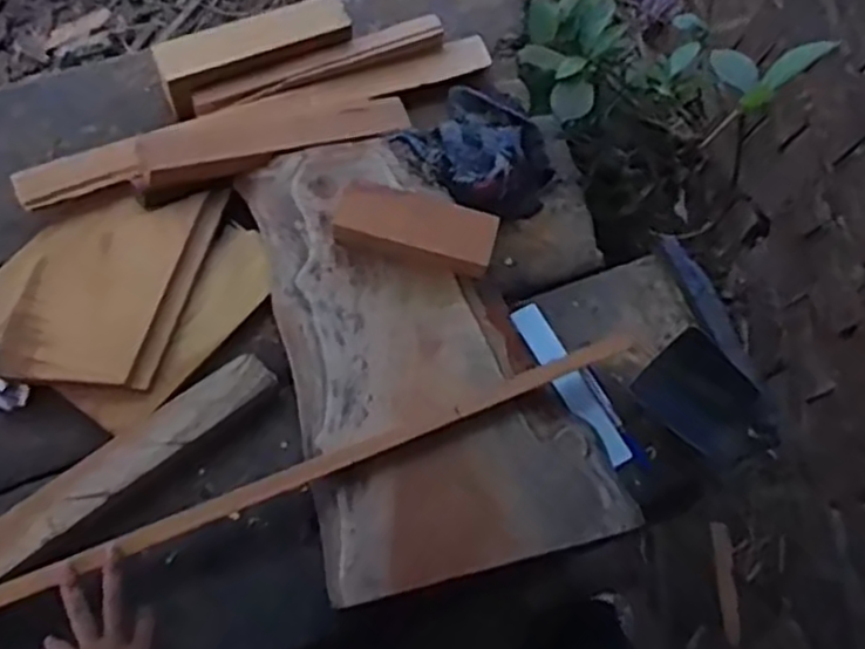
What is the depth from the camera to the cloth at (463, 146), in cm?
89.9
